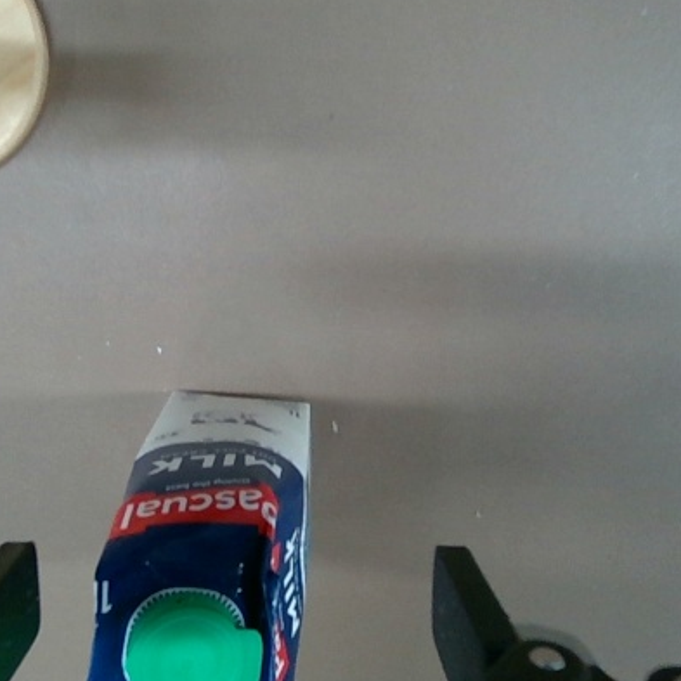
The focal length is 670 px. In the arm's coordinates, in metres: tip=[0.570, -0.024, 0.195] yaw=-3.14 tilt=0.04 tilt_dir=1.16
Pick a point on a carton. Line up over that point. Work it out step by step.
Carton: at (201, 600)
Going straight down, the gripper lands at: (241, 549)
Error right in the image ≈ -0.010 m
Error up in the image ≈ -0.008 m
Image right, in the arm's axes = (cos(yaw), sin(yaw)) = (cos(-3.14), sin(-3.14)) = (-1.000, -0.002)
Image up, in the arm's axes = (-sin(yaw), cos(yaw)) = (0.002, -1.000)
Move = error right × image right + error up × image up = -0.010 × (-1.000, -0.002) + (-0.008) × (0.002, -1.000) = (0.010, 0.008) m
Goal = tip + move = (0.570, -0.024) + (0.010, 0.008) = (0.580, -0.016) m
Length of the move = √(0.010² + 0.008²) = 0.013 m
Lined up already (within 0.02 m)? 0.013 < 0.02, so yes
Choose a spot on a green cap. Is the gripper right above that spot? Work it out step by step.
Green cap: at (181, 666)
Going straight down, the gripper lands at: (241, 549)
Error right in the image ≈ -0.015 m
Error up in the image ≈ -0.023 m
Image right, in the arm's axes = (cos(yaw), sin(yaw)) = (cos(-3.14), sin(-3.14)) = (-1.000, -0.002)
Image up, in the arm's axes = (-sin(yaw), cos(yaw)) = (0.002, -1.000)
Move = error right × image right + error up × image up = -0.015 × (-1.000, -0.002) + (-0.023) × (0.002, -1.000) = (0.015, 0.023) m
Goal = tip + move = (0.570, -0.024) + (0.015, 0.023) = (0.585, -0.001) m
Length of the move = √(0.015² + 0.023²) = 0.027 m
Lined up (within 0.02 m)? 0.027 ≥ 0.02, so no
